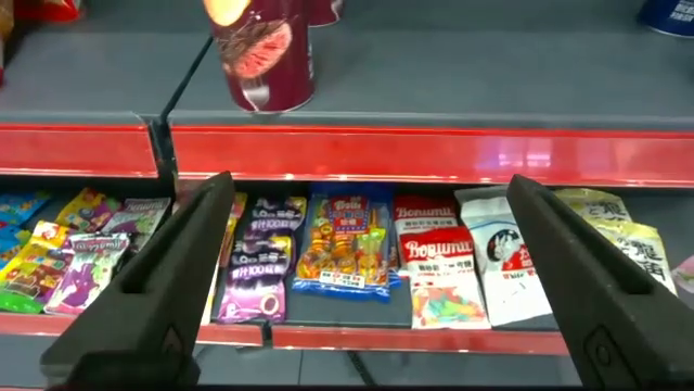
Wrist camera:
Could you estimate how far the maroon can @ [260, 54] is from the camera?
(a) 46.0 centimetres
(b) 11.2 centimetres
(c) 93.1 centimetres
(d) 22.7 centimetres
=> (d)
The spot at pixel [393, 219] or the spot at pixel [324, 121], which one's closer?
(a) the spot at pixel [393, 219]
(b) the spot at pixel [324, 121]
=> (b)
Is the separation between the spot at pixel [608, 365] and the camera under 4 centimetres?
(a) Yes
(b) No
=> (b)
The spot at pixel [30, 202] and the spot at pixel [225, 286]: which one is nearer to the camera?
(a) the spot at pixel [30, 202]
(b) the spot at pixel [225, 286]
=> (b)
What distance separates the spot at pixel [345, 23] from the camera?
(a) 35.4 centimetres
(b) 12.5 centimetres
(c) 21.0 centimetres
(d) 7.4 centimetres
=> (a)
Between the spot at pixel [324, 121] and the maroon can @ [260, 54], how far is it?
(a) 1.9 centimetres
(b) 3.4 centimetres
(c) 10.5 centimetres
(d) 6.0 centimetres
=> (d)
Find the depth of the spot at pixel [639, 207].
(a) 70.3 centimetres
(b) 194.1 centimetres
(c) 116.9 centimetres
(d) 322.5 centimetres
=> (a)
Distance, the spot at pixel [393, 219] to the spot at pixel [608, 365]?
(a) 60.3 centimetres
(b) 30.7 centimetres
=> (a)
